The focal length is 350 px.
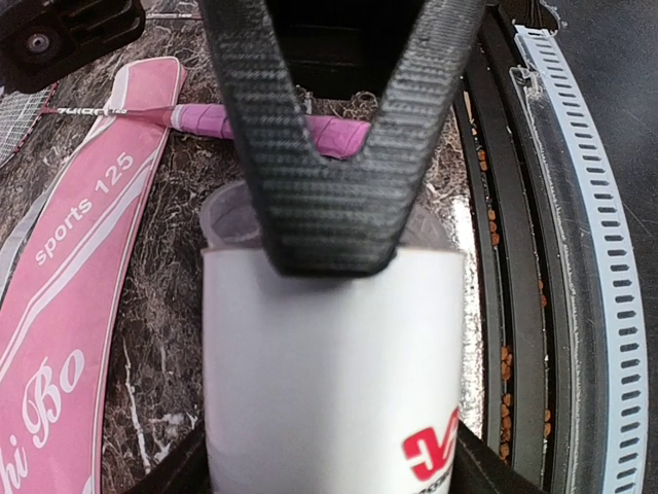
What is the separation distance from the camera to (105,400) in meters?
0.209

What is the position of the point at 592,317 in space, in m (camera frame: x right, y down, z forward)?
(0.174, 0.044, 0.177)

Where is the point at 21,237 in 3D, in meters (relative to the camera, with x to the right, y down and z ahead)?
(-0.313, -0.012, 0.276)

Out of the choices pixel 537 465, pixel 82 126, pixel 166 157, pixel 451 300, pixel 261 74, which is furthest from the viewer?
pixel 82 126

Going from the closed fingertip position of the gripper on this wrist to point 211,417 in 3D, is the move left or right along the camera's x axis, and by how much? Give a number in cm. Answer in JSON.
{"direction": "left", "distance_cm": 2.6}

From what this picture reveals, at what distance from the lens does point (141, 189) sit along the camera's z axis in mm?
254

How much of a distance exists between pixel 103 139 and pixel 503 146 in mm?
346

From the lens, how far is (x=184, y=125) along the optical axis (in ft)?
0.838

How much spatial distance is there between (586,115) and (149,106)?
1.263ft

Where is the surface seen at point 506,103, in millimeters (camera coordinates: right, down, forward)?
(148, -115, 239)

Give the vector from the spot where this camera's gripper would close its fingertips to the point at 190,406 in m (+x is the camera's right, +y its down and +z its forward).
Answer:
(-0.086, 0.047, 0.109)

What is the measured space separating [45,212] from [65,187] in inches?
1.21

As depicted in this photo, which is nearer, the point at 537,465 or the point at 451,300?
the point at 451,300

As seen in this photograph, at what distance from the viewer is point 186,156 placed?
0.267 m

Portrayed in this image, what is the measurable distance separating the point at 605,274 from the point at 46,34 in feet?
0.997

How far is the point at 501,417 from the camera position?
0.174 meters

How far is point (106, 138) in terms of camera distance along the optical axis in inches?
11.05

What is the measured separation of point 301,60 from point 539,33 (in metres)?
0.328

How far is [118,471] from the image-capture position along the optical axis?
191 millimetres

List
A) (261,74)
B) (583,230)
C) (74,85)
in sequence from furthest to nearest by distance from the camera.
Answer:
(74,85) > (583,230) > (261,74)

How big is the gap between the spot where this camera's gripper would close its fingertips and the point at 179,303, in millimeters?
167

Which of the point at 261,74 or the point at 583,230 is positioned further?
the point at 583,230

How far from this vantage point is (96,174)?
26.9 centimetres

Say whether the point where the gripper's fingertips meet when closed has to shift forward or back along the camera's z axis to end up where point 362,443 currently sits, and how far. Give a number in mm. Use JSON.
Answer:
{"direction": "back", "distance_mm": 38}

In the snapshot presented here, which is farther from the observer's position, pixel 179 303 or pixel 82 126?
pixel 82 126

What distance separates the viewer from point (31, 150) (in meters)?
0.323

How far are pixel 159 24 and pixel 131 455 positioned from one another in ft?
1.532
